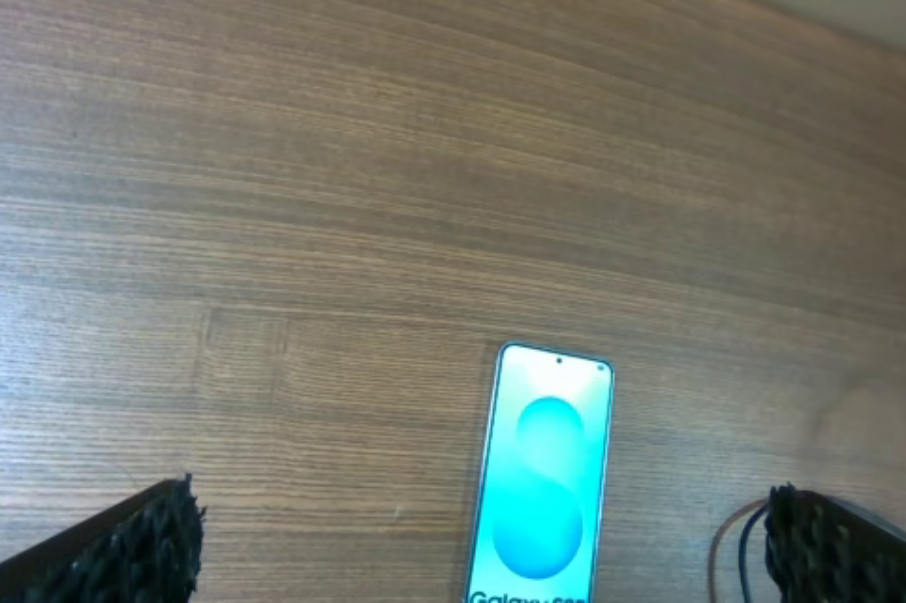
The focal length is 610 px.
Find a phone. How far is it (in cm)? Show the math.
Location: (529, 590)
Edges: (479, 482), (600, 499)
Size in the image = √((600 − 479)² + (499 − 482)²) = 122 px
Real size ≈ 6.9 cm
Depth = focal length × real size / size in the image = 610 × 6.9 / 122 = 34.5 cm
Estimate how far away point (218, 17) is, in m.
0.330
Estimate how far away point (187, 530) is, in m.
0.091
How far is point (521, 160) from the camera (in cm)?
37.2
